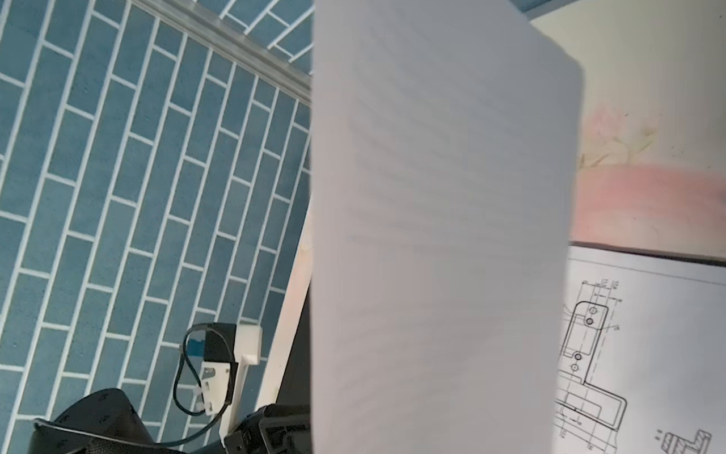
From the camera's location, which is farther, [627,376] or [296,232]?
[296,232]

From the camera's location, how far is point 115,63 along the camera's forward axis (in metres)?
0.52

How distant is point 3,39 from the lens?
1.458ft

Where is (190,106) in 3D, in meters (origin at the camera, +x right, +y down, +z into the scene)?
(-0.272, -0.174, 0.590)

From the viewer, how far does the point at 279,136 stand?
2.260 ft

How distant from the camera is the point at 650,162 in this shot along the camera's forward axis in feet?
0.99

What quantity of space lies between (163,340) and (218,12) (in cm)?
47.8

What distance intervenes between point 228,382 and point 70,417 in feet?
0.34

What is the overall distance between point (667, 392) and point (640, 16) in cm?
26.3

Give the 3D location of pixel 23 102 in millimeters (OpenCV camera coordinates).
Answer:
(-437, -150, 455)

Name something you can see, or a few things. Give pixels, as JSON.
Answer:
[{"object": "text sheet", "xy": [437, 240]}]

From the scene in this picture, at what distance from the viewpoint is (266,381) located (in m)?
0.60

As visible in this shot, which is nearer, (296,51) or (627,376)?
(627,376)

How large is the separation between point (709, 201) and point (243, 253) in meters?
0.57

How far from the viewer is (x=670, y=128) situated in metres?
0.30

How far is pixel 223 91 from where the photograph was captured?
0.62 metres

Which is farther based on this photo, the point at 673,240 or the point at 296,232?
the point at 296,232

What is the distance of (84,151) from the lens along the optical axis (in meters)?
0.50
